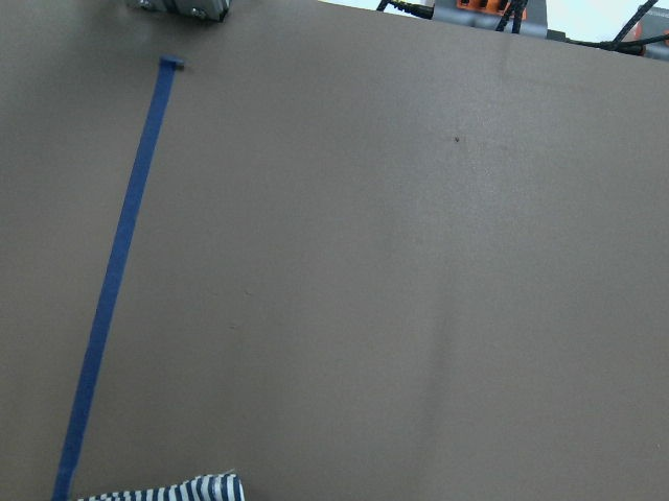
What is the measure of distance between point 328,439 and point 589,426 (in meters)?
0.148

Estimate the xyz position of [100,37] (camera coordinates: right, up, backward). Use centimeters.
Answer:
(-14.9, 13.5, -30.6)

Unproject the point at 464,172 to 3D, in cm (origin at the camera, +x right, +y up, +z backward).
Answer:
(7.9, 4.7, -29.8)

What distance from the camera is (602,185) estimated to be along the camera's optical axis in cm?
29.9

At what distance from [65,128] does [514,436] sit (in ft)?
1.058

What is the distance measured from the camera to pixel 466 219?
29.3 cm

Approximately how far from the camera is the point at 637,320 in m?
0.286

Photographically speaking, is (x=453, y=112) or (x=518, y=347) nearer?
(x=518, y=347)

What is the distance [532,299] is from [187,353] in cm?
20.3

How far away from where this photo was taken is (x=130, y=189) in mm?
290

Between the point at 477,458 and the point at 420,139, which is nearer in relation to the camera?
the point at 477,458

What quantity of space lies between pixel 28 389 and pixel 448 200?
0.265 metres

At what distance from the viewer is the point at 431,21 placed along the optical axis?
315 millimetres

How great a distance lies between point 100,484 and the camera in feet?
0.854

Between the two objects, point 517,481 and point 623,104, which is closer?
point 517,481

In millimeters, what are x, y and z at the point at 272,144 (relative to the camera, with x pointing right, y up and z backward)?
(-39, 64, -298)

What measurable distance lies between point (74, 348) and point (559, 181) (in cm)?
30.4

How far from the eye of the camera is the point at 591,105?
0.308 metres

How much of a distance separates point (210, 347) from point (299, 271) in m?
0.066

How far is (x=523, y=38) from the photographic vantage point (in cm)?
31.5

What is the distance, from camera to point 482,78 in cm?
30.9
